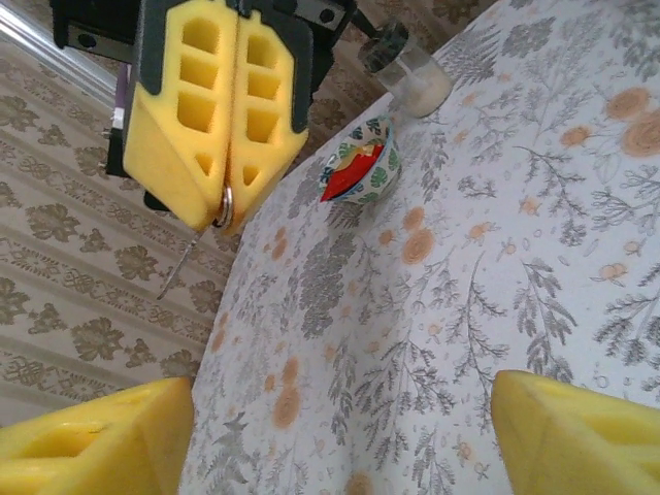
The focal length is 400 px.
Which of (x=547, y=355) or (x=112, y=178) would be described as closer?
(x=547, y=355)

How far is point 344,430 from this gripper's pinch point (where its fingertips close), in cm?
28.6

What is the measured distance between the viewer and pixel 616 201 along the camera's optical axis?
26.9 cm

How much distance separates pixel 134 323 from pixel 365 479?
48.1 centimetres

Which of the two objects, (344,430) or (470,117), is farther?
(470,117)

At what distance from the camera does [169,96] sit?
0.106 metres

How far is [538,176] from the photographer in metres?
0.329

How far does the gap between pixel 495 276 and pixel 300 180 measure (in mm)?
492

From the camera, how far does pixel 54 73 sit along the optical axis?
715mm

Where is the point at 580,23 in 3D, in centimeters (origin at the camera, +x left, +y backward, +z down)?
(-23.8, -38.4, -21.7)

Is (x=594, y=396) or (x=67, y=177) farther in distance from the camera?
(x=67, y=177)

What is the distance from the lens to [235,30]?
118mm

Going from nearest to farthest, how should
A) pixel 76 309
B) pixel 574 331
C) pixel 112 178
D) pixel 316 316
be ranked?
pixel 574 331 < pixel 316 316 < pixel 76 309 < pixel 112 178

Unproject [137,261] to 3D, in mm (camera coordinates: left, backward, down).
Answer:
(335, -685, 23)

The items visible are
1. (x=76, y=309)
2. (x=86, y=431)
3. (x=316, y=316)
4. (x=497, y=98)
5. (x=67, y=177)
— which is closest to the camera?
(x=86, y=431)

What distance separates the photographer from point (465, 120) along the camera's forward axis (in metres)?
0.446

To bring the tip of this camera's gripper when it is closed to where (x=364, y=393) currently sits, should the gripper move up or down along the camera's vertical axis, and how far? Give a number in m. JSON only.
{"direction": "down", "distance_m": 0.095}

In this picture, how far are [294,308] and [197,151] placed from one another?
0.429 meters

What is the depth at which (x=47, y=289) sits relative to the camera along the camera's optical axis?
0.577 metres

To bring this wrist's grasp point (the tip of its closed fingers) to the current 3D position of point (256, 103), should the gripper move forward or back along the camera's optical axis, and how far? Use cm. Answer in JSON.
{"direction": "forward", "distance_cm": 2.6}

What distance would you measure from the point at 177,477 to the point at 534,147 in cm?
36.2

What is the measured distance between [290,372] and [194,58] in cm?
40.0

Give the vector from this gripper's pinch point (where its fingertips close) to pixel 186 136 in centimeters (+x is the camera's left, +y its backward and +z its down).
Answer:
(4.1, -1.4, -6.4)

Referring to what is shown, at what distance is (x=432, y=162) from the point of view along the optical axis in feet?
1.491

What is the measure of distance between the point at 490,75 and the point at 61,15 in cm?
43.1

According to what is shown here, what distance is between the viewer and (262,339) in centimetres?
54.8

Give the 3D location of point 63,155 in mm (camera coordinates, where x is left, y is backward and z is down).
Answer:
(455, -670, -157)
